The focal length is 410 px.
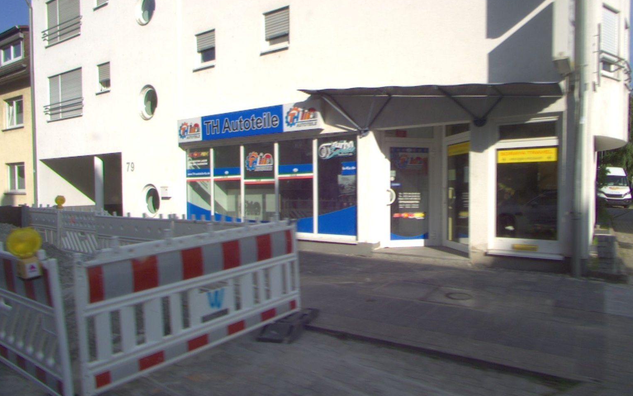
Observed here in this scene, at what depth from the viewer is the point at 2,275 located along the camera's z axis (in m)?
3.42

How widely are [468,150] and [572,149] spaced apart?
182 cm

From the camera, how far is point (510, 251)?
671 centimetres

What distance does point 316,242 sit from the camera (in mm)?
9029

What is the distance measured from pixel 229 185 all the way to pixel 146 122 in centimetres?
301

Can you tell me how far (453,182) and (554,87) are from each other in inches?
131

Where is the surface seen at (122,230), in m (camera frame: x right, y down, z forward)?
(-3.03, 0.49, 6.61)

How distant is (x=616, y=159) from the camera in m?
38.0

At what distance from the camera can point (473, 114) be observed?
6.94 meters

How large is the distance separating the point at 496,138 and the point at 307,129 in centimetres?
396

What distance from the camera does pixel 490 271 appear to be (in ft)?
21.8

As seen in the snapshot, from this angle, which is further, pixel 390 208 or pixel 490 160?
pixel 390 208

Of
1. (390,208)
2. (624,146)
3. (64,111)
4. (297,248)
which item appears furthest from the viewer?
(64,111)

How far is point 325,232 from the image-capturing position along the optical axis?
8984 mm

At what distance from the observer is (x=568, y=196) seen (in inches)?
241

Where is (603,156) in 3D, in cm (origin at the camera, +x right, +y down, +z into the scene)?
(2685, -370, 3618)

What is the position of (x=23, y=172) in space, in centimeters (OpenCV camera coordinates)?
(-1384, -116, 2026)

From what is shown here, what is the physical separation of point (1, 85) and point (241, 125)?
16007 mm

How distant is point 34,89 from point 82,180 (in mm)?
4002

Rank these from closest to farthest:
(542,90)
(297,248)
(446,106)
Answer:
(297,248)
(542,90)
(446,106)

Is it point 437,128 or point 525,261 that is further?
point 437,128

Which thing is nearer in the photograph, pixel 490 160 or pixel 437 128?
pixel 490 160

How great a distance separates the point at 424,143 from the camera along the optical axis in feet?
28.2
